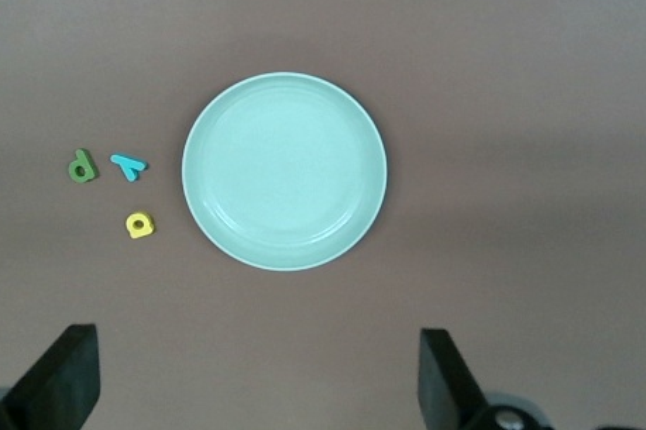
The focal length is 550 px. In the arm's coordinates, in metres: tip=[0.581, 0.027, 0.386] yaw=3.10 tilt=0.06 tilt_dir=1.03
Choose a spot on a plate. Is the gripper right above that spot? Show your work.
Plate: pixel (285, 160)
Where the gripper would land: (296, 136)
Error right in the image ≈ -0.010 m
Error up in the image ≈ -0.023 m
Image right, in the arm's axes = (cos(yaw), sin(yaw)) = (cos(3.10), sin(3.10)) = (-0.999, 0.042)
Image up, in the arm's axes = (-sin(yaw), cos(yaw)) = (-0.042, -0.999)
Move = error right * image right + error up * image up = -0.010 * (-0.999, 0.042) + (-0.023) * (-0.042, -0.999) = (0.011, 0.023) m
Goal = tip + move = (0.581, 0.027) + (0.011, 0.023) = (0.592, 0.050) m
Length of the move = sqrt(0.011^2 + 0.023^2) = 0.025 m
Lined up (within 0.02 m)? 0.025 >= 0.02, so no
